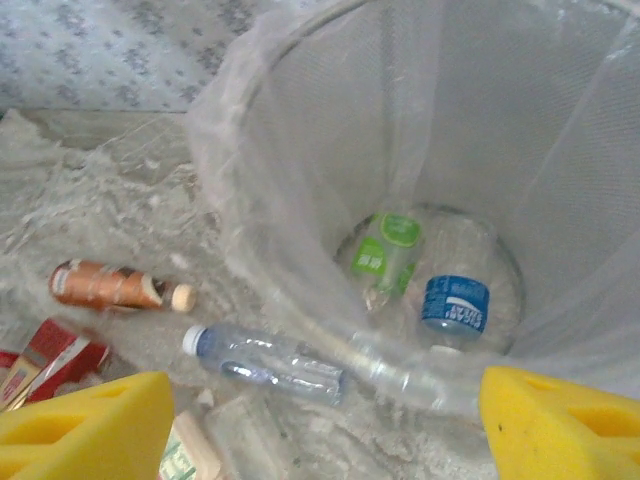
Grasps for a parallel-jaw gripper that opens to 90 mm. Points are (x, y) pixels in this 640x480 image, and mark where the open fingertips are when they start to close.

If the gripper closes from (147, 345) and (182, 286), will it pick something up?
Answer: No

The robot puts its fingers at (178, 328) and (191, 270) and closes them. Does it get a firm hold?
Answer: No

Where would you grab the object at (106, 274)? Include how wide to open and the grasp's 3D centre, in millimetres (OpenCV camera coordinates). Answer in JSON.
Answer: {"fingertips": [[119, 320], [138, 263]], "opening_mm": 74, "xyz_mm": [-235, 62, 476]}

